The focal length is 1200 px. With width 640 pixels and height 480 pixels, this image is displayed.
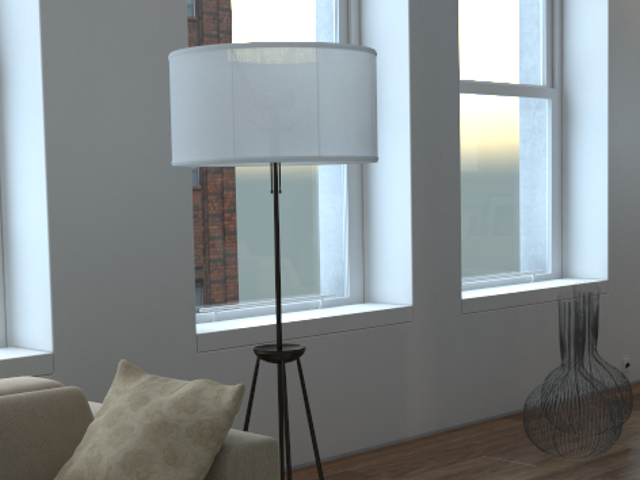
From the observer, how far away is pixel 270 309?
5.76 meters

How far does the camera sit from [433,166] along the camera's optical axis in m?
6.09

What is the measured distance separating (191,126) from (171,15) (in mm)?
1193

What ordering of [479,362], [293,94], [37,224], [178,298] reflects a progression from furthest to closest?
[479,362] → [178,298] → [37,224] → [293,94]

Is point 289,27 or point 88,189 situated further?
point 289,27

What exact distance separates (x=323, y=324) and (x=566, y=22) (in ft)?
9.72

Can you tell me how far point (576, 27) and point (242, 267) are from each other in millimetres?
2969

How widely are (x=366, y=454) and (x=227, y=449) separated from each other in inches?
100

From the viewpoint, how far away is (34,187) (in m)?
4.54

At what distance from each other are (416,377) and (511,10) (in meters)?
2.42

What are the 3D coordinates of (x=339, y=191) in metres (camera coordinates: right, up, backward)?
(0.10, 0.24, -6.09)

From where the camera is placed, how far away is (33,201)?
4554 mm

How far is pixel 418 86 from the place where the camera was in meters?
5.99

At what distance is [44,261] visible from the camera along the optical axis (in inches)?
178

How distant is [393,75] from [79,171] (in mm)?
2005

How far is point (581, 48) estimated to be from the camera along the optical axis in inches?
290

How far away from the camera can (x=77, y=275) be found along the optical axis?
4586mm

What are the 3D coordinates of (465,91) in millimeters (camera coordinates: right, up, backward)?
(818, 832, -6796)

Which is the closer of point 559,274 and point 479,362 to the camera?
point 479,362

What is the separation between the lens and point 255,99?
3.73 m

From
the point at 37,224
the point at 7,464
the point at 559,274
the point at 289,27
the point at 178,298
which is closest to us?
the point at 7,464

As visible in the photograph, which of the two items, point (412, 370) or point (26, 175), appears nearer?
point (26, 175)

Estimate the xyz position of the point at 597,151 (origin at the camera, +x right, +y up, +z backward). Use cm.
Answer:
(168, 54, -732)
